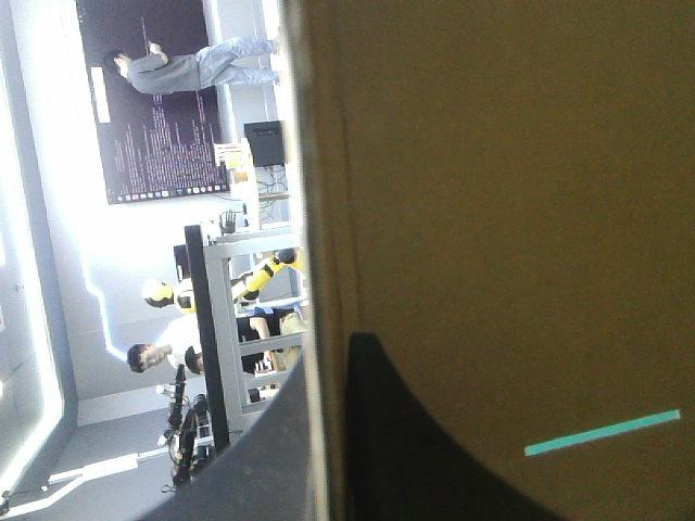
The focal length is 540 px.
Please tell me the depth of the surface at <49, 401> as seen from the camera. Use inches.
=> 185.2in
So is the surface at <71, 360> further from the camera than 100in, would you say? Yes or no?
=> Yes
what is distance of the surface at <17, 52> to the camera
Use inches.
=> 183.9in
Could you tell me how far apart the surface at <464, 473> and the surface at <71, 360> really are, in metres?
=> 5.700m
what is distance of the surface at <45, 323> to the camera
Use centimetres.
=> 467.2cm
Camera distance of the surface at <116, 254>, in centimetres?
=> 500.7cm
